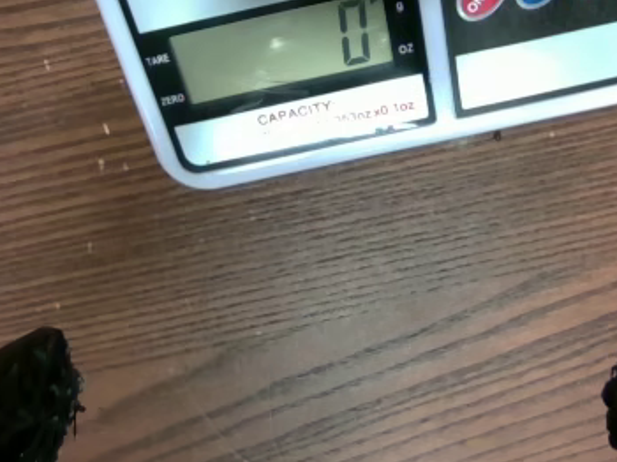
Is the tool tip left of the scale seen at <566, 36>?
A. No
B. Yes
B

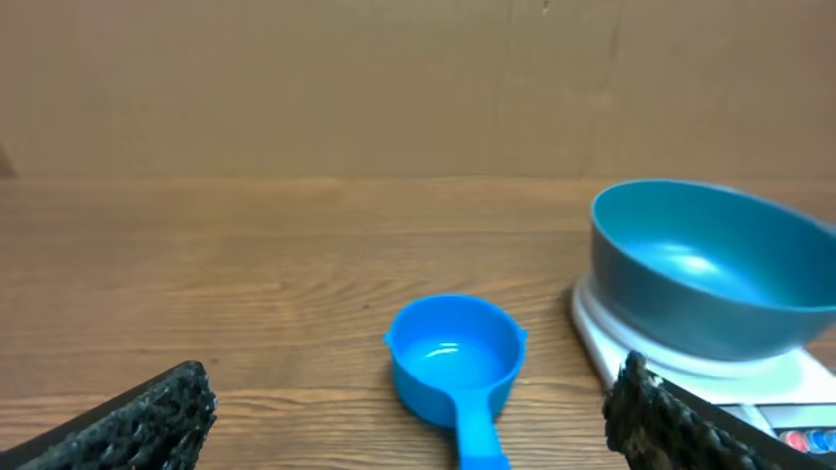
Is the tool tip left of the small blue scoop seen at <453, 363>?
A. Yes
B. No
A

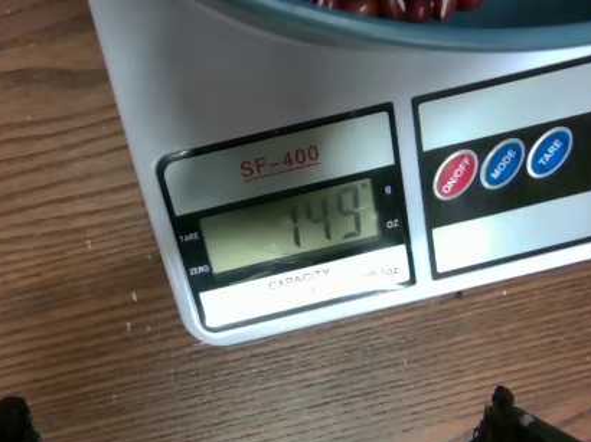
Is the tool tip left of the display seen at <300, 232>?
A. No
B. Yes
B

